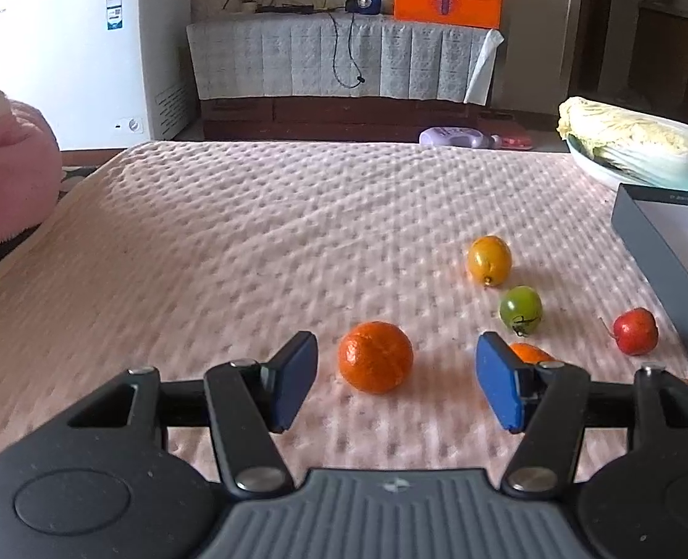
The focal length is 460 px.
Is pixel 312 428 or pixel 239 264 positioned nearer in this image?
pixel 312 428

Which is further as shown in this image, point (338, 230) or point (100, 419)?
point (338, 230)

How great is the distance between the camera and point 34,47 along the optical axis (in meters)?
1.37

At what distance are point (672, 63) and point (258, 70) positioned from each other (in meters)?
2.71

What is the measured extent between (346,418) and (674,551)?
0.20m

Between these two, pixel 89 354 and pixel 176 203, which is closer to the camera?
pixel 89 354

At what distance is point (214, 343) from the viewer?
0.28 m

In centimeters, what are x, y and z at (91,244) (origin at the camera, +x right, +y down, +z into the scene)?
(-22.1, -2.5, 35.8)

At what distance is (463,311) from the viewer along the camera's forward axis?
301mm

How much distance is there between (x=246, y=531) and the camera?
53mm

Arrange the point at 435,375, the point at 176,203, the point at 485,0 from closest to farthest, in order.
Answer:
the point at 435,375, the point at 176,203, the point at 485,0

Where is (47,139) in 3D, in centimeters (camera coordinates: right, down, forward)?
(-29.2, -12.4, 36.4)

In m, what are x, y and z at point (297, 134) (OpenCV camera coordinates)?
(-0.198, -0.586, 1.810)

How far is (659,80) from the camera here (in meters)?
2.47

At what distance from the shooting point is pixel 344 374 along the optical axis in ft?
0.78

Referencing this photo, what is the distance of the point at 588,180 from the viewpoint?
472mm

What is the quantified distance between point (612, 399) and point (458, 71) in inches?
69.08

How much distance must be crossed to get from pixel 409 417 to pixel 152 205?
319mm

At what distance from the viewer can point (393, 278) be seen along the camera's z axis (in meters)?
0.33

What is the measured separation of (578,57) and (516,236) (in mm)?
2060

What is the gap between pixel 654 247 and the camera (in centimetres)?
30.1

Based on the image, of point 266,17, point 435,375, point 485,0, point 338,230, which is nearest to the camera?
point 435,375

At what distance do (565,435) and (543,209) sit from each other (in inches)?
15.37
